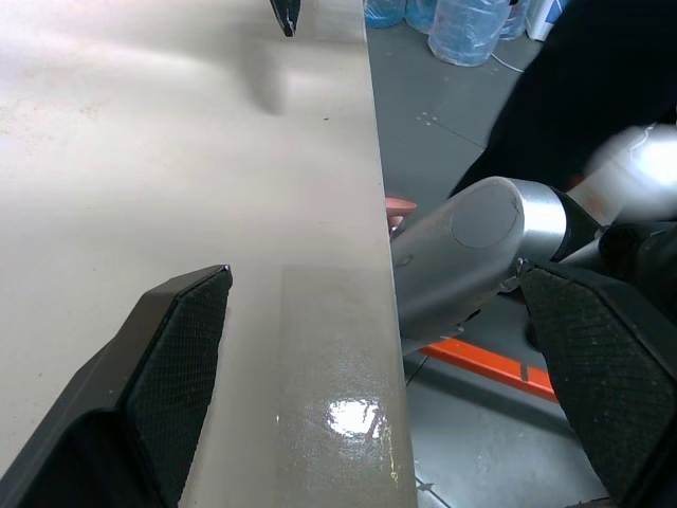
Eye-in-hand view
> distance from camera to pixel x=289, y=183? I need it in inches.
5.9
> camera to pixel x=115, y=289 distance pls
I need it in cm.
11.7
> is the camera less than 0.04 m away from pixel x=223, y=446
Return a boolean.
false
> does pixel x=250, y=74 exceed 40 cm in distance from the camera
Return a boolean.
false
